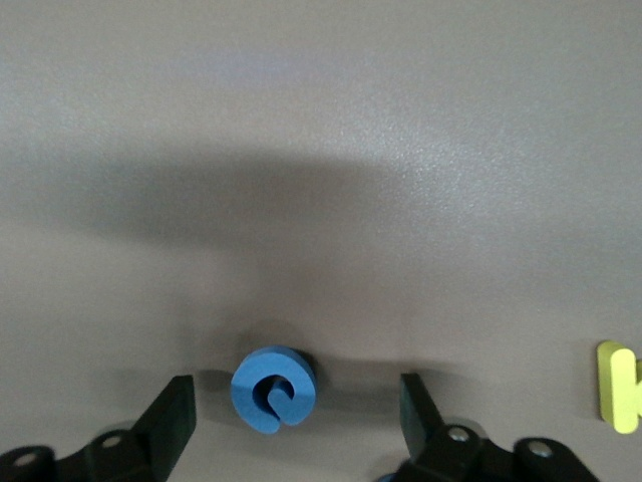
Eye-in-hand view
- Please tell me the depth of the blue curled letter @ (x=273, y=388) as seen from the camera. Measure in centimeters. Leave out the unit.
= 14.6
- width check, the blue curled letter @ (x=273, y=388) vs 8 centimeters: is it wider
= no
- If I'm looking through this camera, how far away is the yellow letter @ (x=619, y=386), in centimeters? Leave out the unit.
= 14.1
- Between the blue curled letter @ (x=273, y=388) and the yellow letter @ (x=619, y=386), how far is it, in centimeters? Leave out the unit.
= 12.8
